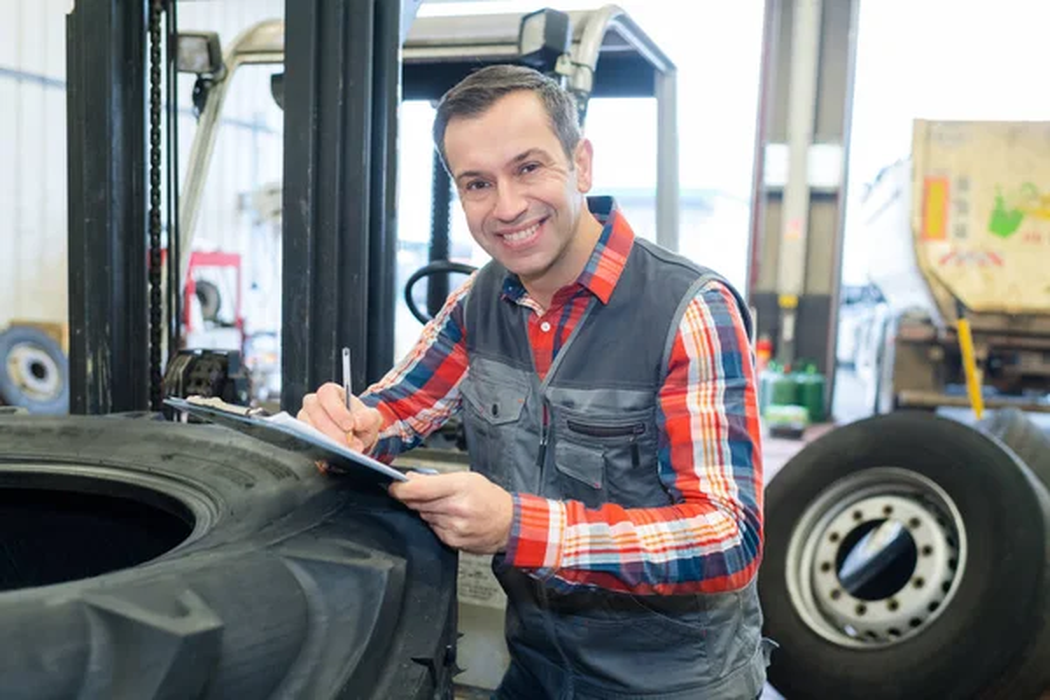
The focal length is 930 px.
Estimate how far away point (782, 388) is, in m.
8.273
